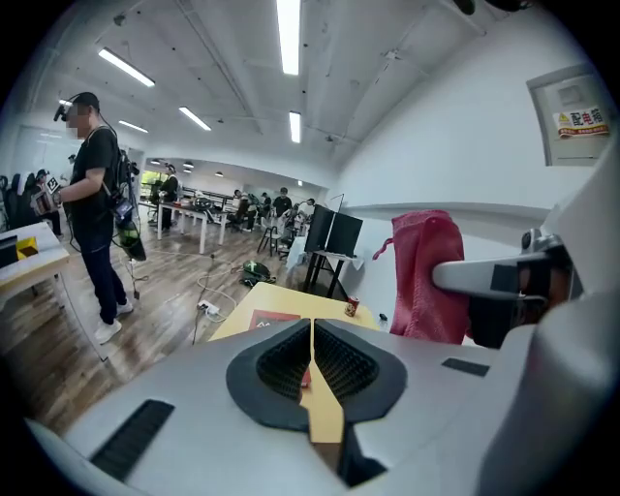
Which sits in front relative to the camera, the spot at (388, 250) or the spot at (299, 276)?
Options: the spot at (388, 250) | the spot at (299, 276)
the spot at (388, 250)
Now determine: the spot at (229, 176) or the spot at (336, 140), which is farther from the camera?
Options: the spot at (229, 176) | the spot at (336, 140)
the spot at (229, 176)
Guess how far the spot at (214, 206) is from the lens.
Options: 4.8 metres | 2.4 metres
2.4 metres
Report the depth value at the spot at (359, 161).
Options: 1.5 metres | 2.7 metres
2.7 metres
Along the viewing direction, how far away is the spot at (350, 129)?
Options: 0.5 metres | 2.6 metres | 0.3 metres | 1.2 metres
2.6 metres
